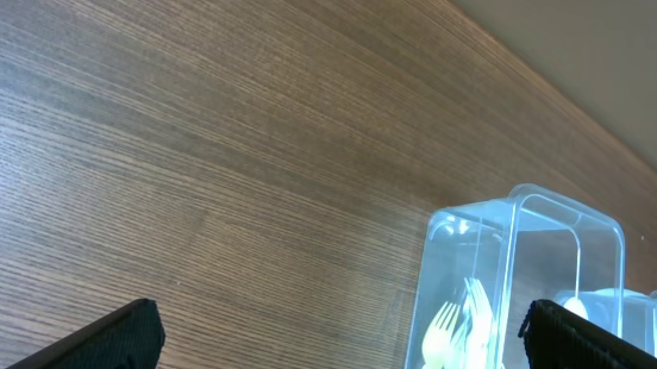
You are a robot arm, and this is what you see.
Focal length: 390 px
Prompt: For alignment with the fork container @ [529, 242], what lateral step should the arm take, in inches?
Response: 7.5 inches right

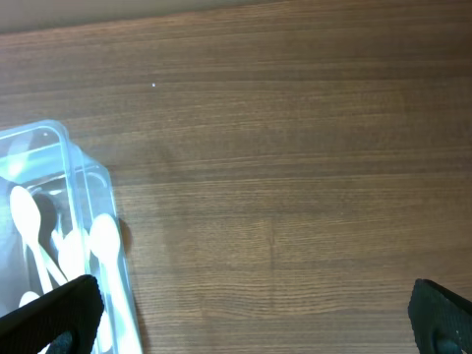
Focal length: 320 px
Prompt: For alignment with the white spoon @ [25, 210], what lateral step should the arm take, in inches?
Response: 9.9 inches left

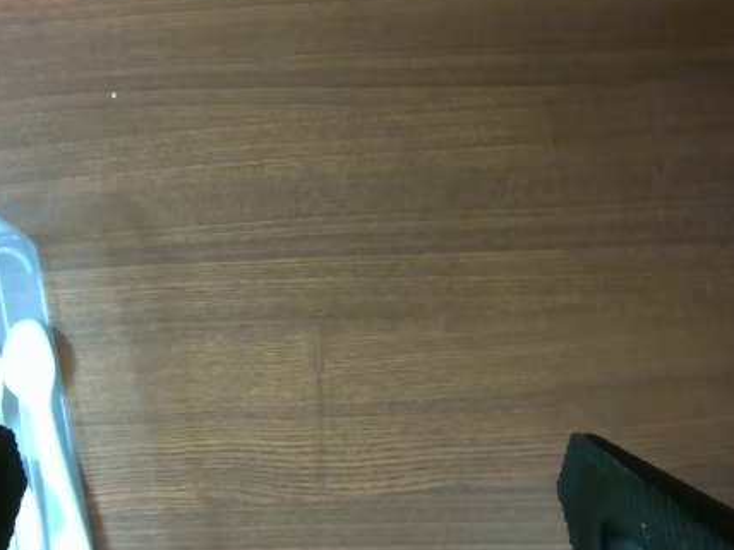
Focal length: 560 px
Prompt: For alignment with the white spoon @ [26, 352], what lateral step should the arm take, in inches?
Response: 6.5 inches left

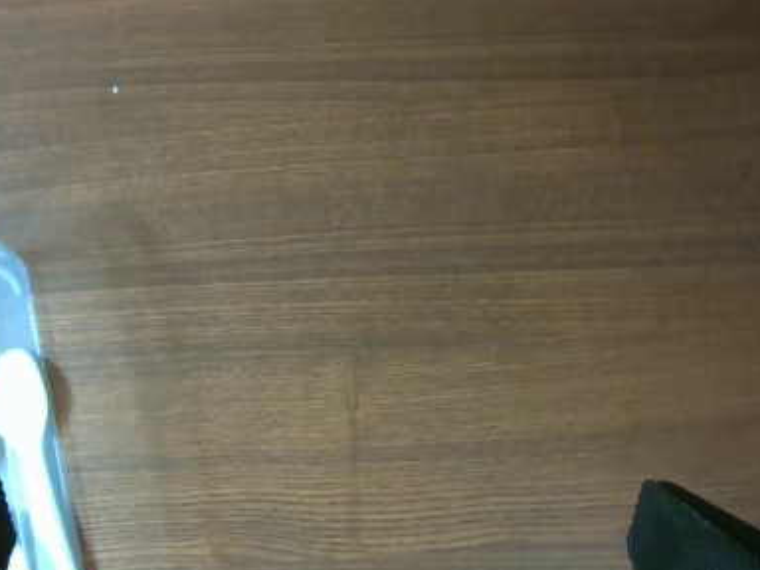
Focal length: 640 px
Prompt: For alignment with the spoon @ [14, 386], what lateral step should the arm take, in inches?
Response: 6.5 inches left

